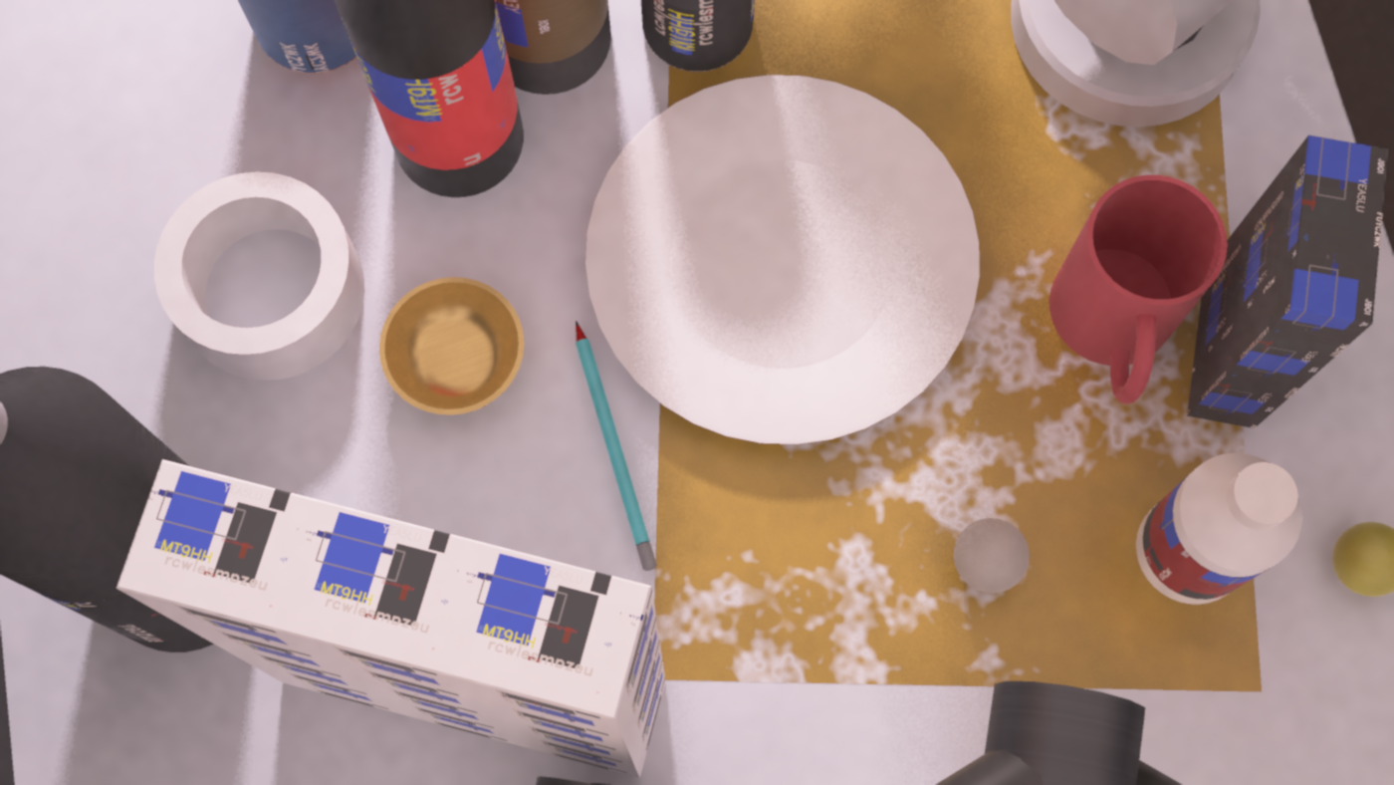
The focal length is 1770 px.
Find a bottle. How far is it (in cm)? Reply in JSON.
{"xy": [1220, 528], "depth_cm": 85.8}
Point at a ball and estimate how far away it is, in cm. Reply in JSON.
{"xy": [991, 555], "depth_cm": 92.4}
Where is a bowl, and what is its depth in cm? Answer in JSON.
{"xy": [451, 346], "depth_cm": 99.5}
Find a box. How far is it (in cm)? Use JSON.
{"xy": [1291, 283], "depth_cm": 81.8}
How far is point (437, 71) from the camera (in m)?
0.876
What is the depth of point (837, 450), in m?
0.981
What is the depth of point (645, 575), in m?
0.961
